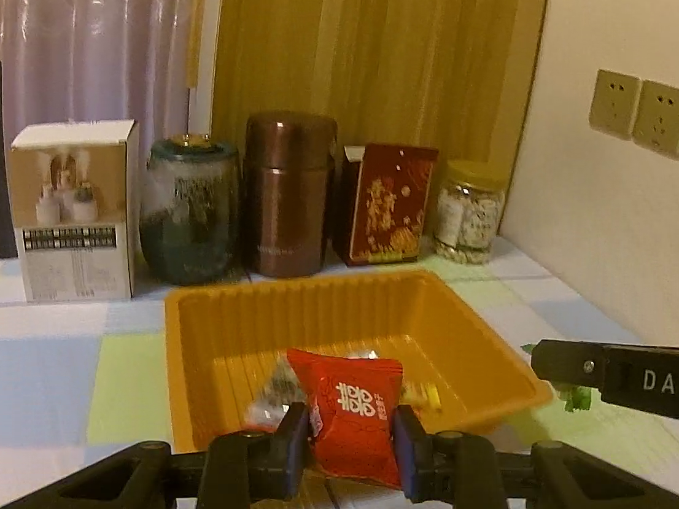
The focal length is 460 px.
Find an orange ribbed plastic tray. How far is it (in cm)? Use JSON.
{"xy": [227, 333], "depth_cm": 41.7}
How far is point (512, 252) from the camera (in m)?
0.748
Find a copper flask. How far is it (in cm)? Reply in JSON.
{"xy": [288, 170], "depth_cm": 51.3}
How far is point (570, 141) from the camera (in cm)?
63.0
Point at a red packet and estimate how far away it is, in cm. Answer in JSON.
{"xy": [353, 395], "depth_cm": 15.2}
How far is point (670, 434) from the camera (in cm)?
38.5
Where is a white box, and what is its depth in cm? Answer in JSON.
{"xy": [70, 173], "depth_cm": 38.5}
